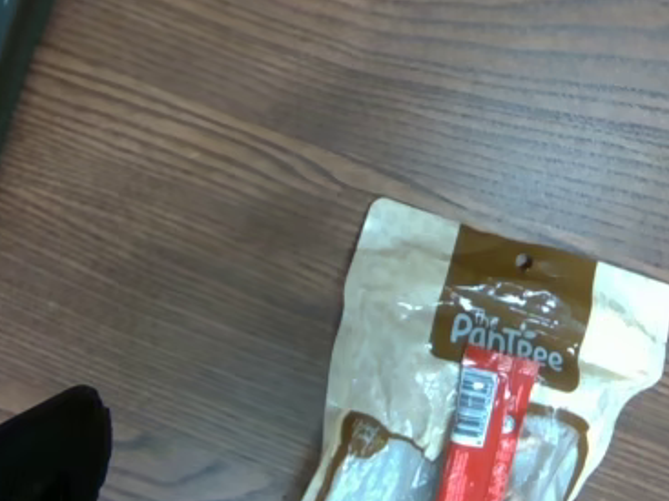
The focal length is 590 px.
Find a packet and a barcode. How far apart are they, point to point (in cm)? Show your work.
Packet: at (452, 286), depth ≈ 27.0 cm
Barcode: at (476, 383), depth ≈ 25.8 cm
Difference across the image ≈ 4.2 cm
Depth difference = 27.0 - 25.8 = 1.2 cm
Distance = sqrt(difference across the image^2 + depth difference^2) = sqrt(4.2^2 + 1.2^2) = 4.4 cm
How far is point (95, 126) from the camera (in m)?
0.287
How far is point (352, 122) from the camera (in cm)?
28.7
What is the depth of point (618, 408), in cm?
28.3
